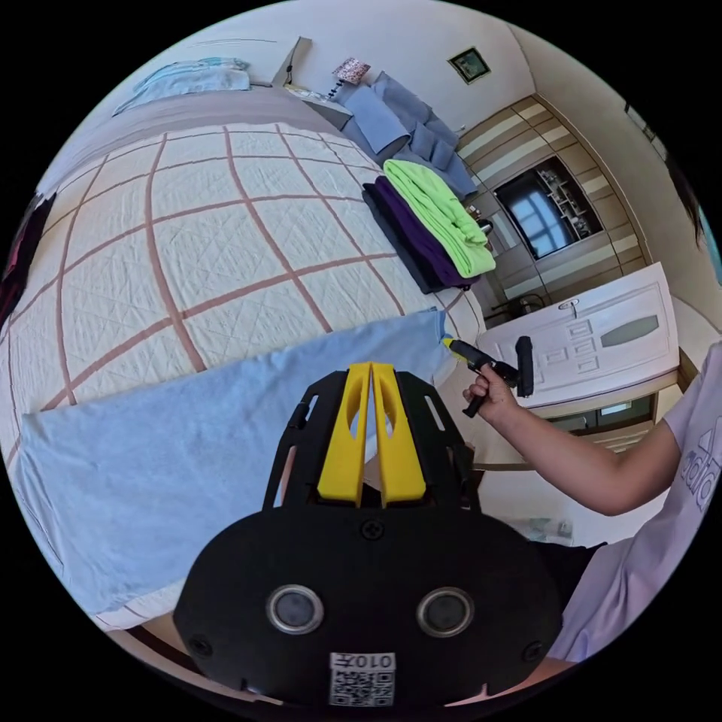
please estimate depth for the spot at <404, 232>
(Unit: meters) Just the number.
0.46
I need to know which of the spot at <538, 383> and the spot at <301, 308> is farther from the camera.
spot at <538, 383>
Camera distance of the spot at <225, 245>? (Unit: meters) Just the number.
0.25
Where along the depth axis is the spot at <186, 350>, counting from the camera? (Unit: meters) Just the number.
0.19
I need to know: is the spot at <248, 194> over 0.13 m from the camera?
Yes
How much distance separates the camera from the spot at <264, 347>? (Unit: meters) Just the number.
0.25
